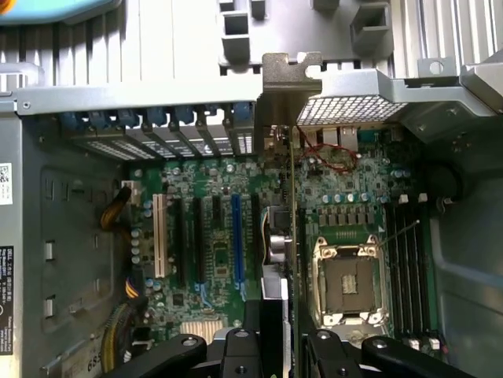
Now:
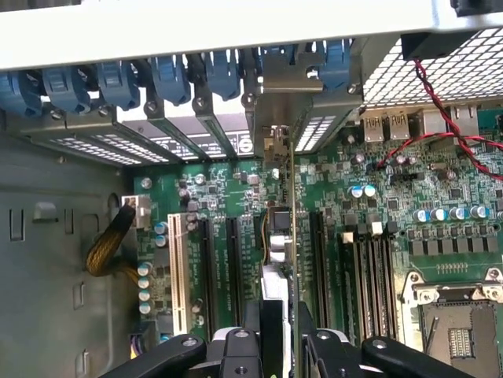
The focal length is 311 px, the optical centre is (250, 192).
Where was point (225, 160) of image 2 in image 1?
[194, 158]
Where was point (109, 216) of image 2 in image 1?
[112, 194]
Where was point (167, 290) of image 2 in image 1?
[151, 248]
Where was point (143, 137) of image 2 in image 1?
[138, 141]
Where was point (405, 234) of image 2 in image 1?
[315, 211]
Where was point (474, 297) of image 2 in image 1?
[359, 254]
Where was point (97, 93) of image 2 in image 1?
[114, 117]
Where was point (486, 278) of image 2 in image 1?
[368, 241]
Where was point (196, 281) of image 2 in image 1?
[172, 242]
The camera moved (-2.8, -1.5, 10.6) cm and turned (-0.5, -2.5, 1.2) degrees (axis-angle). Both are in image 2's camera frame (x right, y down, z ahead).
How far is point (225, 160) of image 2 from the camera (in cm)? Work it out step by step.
Same point in image 1: (194, 158)
Lens distortion: small
With the camera's turn undone = (194, 158) rotated by (0.5, 2.5, -1.2) degrees = (207, 157)
Disparity in x = 207 - 225 = -18 px
Pixels from centre = 207 - 250 = -43 px
Depth = (focal length × move right - pixels from centre × move ahead) / disparity = (311 × (-2.8) - (-43) × 10.6) / (-18) = (-870.8 - (-455.8)) / (-18) = -415 / (-18) = 23.1 cm
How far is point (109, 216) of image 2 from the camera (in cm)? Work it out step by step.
Same point in image 1: (112, 194)
Lens distortion: small
With the camera's turn undone = (112, 194) rotated by (0.5, 2.5, -1.2) degrees = (128, 194)
Disparity in y = 194 - 216 = -22 px
Pixels from centre = 194 - 192 = 2 px
Depth = (focal length × move down - pixels from centre × move ahead) / disparity = (311 × (-1.5) - 2 × 10.6) / (-22) = (-466.5 - 21.2) / (-22) = -487.7 / (-22) = 22.2 cm
